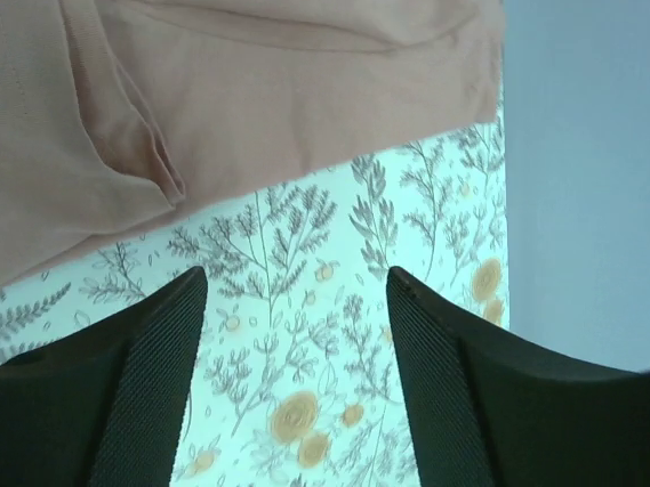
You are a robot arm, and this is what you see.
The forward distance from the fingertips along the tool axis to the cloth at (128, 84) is 0.093 m.
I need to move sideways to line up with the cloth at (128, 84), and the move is 0.076 m to the left.
